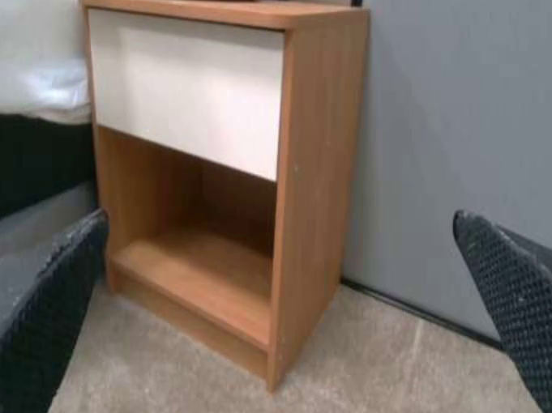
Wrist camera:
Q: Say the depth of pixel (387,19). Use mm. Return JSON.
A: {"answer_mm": 707}
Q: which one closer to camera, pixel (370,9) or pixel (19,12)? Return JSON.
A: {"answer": "pixel (19,12)"}
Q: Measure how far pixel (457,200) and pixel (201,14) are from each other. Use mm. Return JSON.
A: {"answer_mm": 512}
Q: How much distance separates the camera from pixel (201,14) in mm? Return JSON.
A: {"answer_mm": 509}
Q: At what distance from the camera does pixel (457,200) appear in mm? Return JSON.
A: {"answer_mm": 733}
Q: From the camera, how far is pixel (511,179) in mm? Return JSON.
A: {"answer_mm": 681}
